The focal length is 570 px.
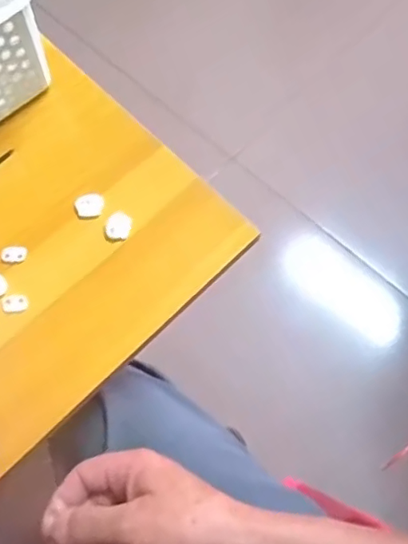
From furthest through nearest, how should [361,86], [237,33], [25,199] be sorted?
[237,33] > [361,86] > [25,199]

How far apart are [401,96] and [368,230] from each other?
0.956 ft

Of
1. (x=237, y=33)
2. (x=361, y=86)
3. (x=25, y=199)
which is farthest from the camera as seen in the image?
(x=237, y=33)

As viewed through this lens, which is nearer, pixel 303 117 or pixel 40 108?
pixel 40 108

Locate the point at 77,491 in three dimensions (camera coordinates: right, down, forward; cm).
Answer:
(-8.5, 14.8, 39.2)

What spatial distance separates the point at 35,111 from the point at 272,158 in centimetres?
78.3

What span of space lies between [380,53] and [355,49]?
0.052 meters

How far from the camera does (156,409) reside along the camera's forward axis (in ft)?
1.788

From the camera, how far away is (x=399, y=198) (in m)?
1.117

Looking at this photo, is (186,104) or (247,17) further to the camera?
(186,104)

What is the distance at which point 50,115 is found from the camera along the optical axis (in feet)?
1.689

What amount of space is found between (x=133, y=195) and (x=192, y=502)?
9.90 inches

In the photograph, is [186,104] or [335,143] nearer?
[335,143]

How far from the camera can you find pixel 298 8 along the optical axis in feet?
3.538

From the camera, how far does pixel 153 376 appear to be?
54.8cm

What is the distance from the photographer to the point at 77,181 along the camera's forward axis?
1.625 feet

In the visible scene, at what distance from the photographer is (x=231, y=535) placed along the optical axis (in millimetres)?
340

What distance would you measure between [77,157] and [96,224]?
0.066m

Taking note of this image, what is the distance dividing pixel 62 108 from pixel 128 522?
351mm

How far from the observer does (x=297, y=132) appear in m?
1.184

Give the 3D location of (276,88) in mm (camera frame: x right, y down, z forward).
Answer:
(153, -386, 1174)

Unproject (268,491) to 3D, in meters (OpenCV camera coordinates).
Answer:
(0.060, 0.202, 0.521)

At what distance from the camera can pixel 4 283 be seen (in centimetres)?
46.7
